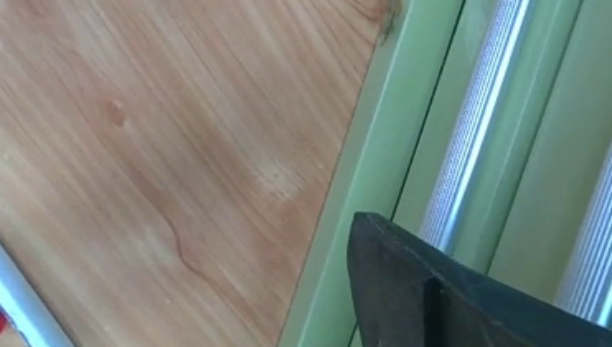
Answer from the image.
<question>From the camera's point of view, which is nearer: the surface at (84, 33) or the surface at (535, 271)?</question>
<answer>The surface at (535, 271).</answer>
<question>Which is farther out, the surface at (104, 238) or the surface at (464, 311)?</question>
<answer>The surface at (104, 238).</answer>
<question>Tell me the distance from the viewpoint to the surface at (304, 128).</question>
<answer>Approx. 27.1 centimeters.</answer>
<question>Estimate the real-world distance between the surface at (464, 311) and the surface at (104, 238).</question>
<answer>Approx. 18.1 centimeters.</answer>
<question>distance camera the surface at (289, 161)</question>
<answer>Approx. 27.1 centimeters.</answer>
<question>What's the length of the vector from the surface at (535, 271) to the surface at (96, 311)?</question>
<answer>Approx. 14.8 centimeters.</answer>
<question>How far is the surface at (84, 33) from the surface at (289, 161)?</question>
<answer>Approx. 9.0 centimeters.</answer>
